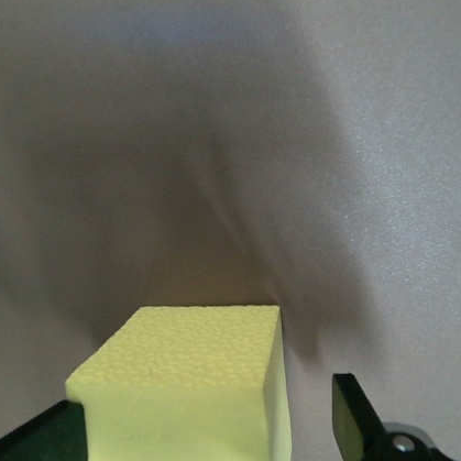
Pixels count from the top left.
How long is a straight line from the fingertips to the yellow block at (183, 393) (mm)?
47
